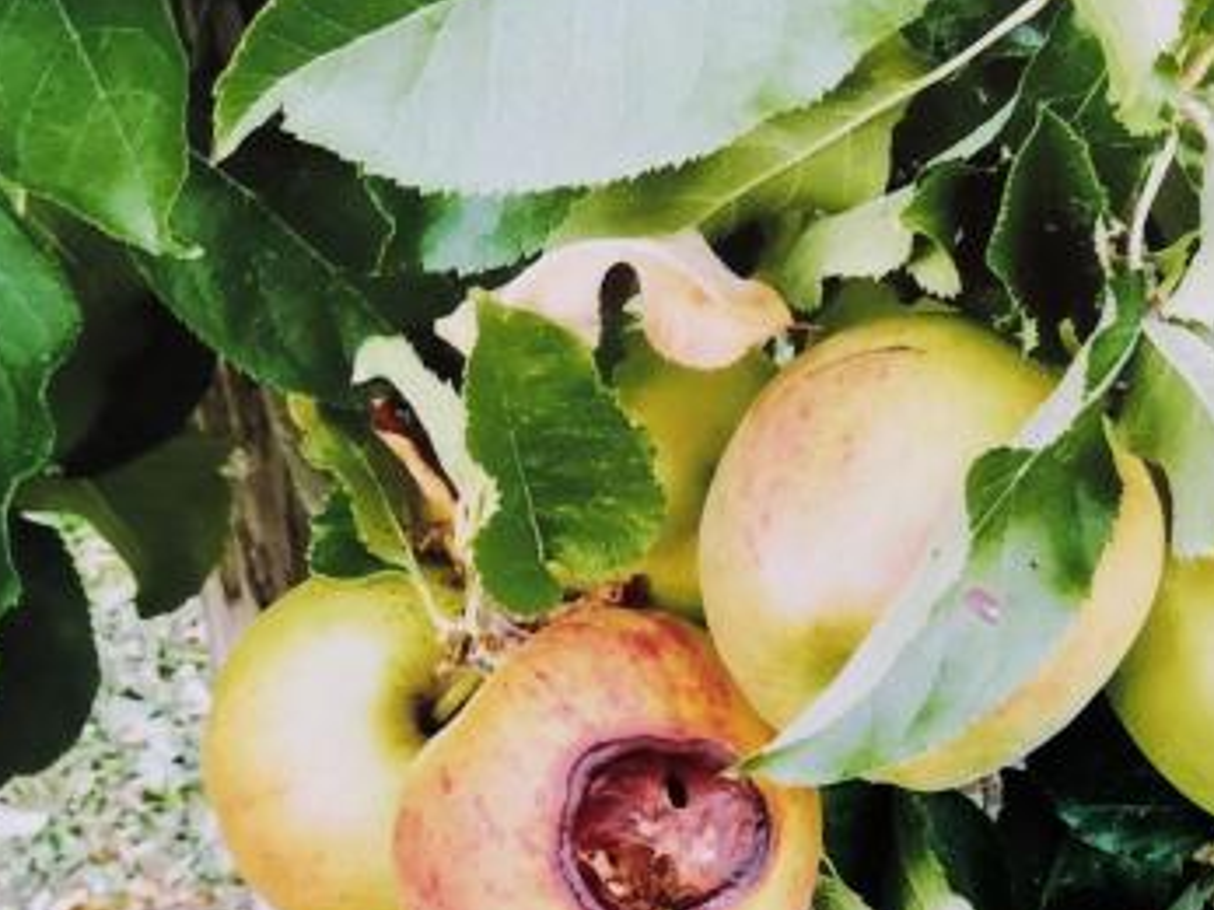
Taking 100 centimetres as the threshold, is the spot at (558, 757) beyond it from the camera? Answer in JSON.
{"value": false}
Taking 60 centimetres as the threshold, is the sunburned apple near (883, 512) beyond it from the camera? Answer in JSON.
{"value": false}
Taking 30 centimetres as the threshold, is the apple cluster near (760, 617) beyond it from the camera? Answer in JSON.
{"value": true}
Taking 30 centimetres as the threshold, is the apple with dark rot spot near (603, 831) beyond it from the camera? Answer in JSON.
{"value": true}
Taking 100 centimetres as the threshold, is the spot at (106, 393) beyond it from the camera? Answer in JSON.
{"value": false}
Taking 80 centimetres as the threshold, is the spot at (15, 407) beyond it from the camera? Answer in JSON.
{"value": false}
